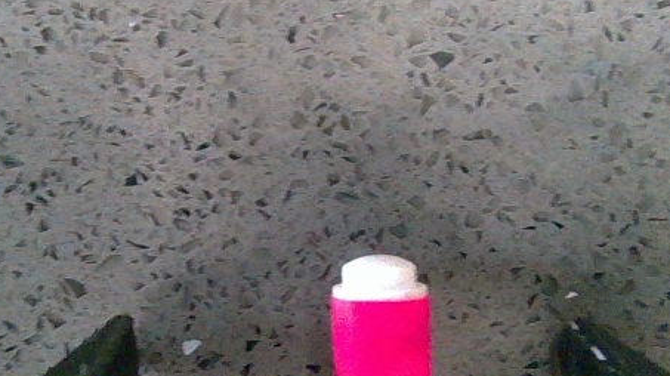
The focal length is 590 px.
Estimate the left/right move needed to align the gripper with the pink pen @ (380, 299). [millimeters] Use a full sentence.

With respect to the gripper tips, the lateral displacement of the pink pen @ (380, 299) is 6 mm to the right.

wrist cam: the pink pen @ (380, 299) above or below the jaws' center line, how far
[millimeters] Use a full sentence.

In the gripper frame, the vertical correction needed to align with the pink pen @ (380, 299) is 13 mm up.

